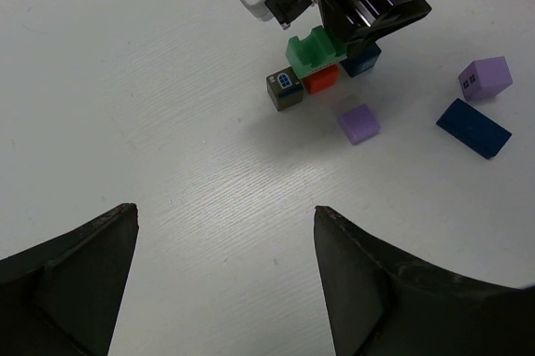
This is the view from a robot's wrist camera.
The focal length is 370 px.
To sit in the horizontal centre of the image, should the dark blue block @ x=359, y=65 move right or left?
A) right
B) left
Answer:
B
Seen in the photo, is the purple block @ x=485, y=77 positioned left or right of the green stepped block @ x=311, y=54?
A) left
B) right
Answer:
B
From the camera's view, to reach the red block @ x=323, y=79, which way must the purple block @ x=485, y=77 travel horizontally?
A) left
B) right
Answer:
A
